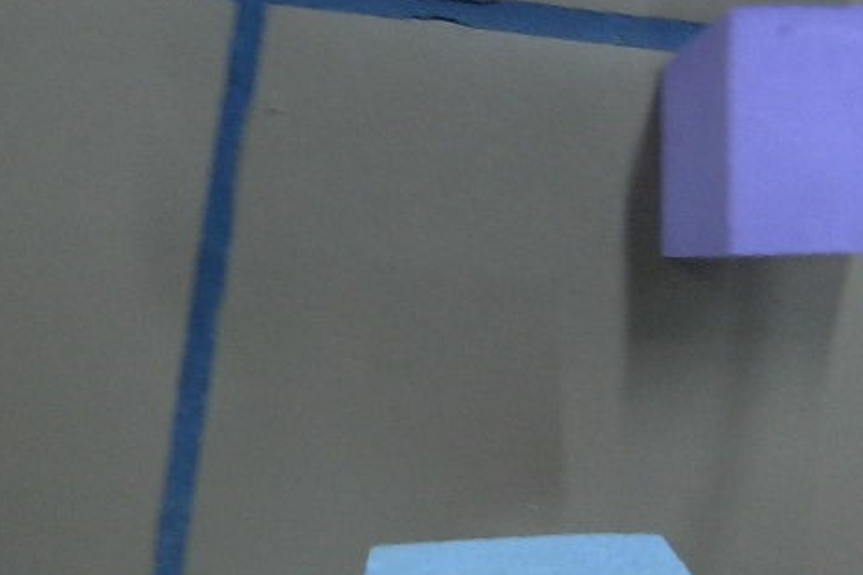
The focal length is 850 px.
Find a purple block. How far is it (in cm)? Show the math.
Pixel: (821, 124)
Edge pixels: (820, 8), (820, 252)
Span in the image = 252 - 8 = 244 px
Actual span: about 5.8 cm
Depth = focal length * actual span / span in the image = 850 * 5.8 / 244 = 20.2 cm
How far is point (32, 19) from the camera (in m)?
0.253
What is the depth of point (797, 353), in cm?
26.2
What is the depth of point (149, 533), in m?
0.256
